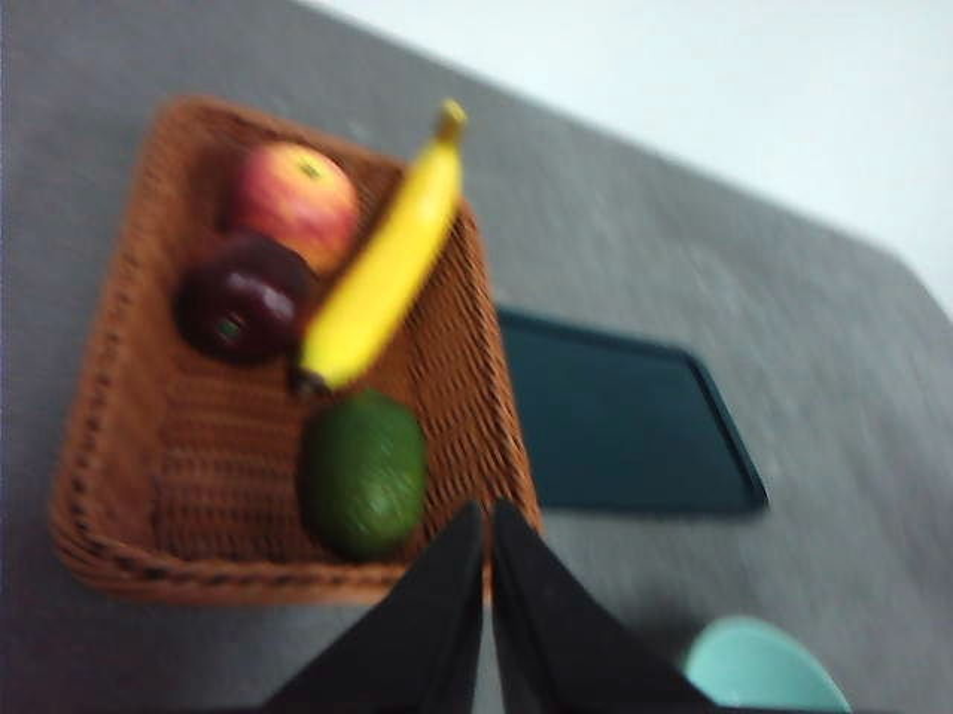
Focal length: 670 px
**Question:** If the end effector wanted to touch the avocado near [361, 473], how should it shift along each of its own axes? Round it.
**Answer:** Left by 2 inches; down by 3 inches; forward by 6 inches.

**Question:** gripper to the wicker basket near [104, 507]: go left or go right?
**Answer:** Left.

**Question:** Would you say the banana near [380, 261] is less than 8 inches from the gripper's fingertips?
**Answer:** No.

